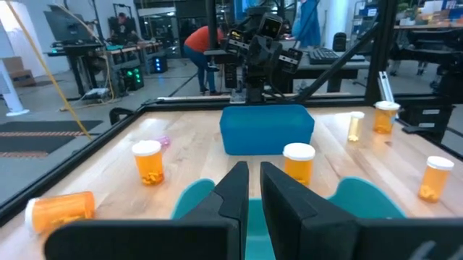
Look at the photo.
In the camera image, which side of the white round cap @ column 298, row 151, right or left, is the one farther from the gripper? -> right
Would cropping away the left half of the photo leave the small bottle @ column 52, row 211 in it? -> no
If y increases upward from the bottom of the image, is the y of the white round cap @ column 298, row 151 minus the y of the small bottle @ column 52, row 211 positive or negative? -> positive
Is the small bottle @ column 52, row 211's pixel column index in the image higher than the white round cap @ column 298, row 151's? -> no
